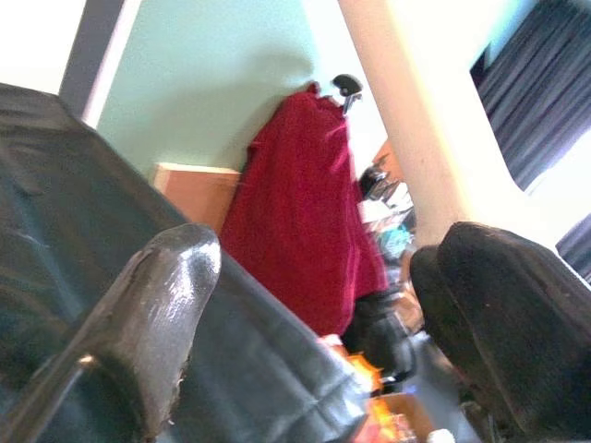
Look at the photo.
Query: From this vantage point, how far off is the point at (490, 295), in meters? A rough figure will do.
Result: It's 0.07 meters away.
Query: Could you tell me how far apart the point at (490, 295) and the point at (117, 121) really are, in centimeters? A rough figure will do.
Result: 89 centimeters or so.
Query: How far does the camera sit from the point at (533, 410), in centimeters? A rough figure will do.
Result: About 6 centimeters from the camera.
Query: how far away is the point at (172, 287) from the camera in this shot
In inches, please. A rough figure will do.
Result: 3 inches, roughly.
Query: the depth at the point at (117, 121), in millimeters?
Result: About 815 millimeters from the camera.
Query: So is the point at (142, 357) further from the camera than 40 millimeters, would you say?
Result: yes
